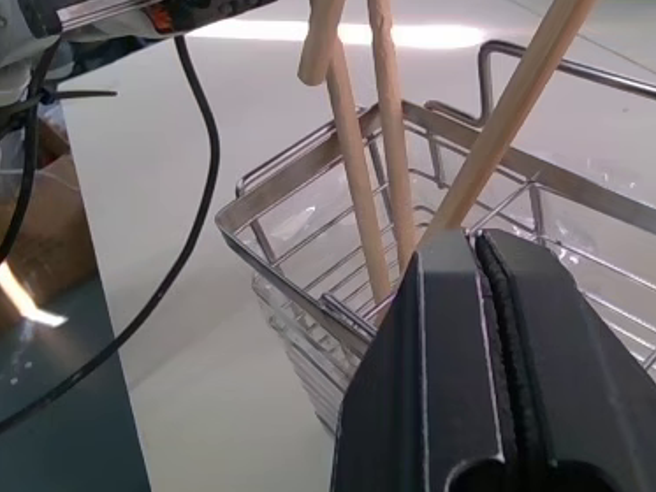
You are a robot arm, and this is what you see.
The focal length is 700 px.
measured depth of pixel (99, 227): 49.0 cm
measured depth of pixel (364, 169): 23.4 cm
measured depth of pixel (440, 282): 7.6 cm
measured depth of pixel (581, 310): 7.3 cm
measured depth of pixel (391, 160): 24.1 cm
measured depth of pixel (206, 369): 36.8 cm
